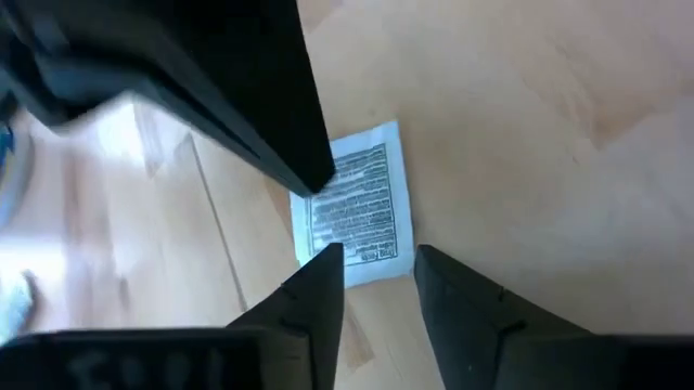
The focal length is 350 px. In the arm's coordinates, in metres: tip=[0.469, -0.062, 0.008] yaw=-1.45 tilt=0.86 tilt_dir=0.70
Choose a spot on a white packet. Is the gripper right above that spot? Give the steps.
White packet: at (352, 206)
Spot straight below the gripper: (382, 259)
Error right in the picture ≈ -0.004 m
Error up in the picture ≈ 0.015 m
Picture right, in the arm's axes = (cos(yaw), sin(yaw)) = (cos(-1.45), sin(-1.45)) = (0.121, -0.993)
Picture up, in the arm's axes = (-sin(yaw), cos(yaw)) = (0.993, 0.121)
Move = error right * picture right + error up * picture up = -0.004 * (0.121, -0.993) + 0.015 * (0.993, 0.121) = (0.014, 0.006) m
Target = tip + move = (0.469, -0.062) + (0.014, 0.006) = (0.483, -0.056) m
Length of the move = sqrt(0.014^2 + 0.006^2) = 0.015 m
Lined up (within 0.02 m)? 0.015 < 0.02, so yes
